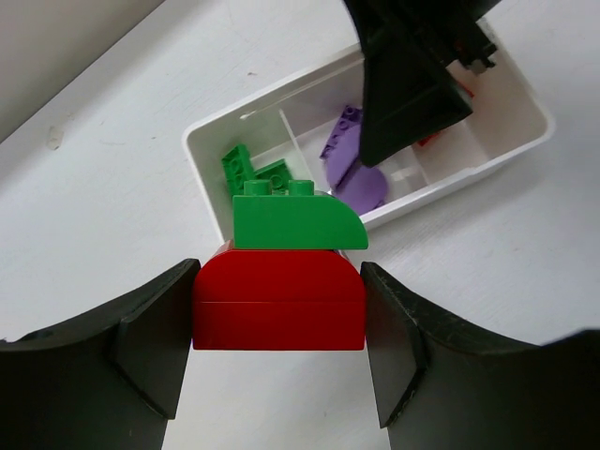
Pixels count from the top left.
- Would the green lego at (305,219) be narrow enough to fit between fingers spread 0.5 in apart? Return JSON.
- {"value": false}
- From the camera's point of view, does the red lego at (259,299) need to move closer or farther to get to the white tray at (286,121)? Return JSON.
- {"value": "farther"}
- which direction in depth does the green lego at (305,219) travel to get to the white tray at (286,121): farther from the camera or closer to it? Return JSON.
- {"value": "farther"}
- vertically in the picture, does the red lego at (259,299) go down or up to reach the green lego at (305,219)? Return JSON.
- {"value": "up"}
